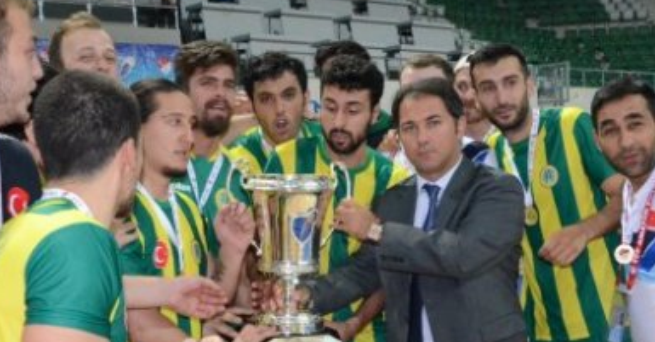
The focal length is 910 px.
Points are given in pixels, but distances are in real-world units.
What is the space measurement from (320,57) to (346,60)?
1.49 metres

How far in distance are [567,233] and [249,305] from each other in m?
1.24

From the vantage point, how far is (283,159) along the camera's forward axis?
4059mm

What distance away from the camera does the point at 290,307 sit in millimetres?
3116

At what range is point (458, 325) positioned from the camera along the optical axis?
10.0 feet

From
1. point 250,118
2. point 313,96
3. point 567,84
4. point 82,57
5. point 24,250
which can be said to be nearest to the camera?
point 24,250

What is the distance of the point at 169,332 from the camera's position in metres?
2.87

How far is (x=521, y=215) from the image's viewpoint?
3.10 metres

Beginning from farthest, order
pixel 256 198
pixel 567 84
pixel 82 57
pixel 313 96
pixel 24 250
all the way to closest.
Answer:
pixel 567 84 → pixel 313 96 → pixel 82 57 → pixel 256 198 → pixel 24 250

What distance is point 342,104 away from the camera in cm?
373

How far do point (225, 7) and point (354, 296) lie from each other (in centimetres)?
1184

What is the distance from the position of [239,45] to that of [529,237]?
32.4ft

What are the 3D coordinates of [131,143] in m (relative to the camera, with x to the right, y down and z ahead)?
(-0.44, -0.06, 2.04)

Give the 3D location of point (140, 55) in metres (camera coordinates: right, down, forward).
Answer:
(-2.47, -1.53, 11.94)

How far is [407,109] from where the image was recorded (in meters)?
3.19

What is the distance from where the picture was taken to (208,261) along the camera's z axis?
3436 millimetres

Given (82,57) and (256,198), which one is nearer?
(256,198)

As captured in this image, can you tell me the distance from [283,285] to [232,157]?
1.08m

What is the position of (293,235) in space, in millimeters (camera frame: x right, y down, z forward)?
(-116, 220, 3083)

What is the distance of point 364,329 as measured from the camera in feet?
12.7

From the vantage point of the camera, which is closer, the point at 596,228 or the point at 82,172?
the point at 82,172

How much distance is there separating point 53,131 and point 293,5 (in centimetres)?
1693

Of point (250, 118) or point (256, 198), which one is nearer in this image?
point (256, 198)
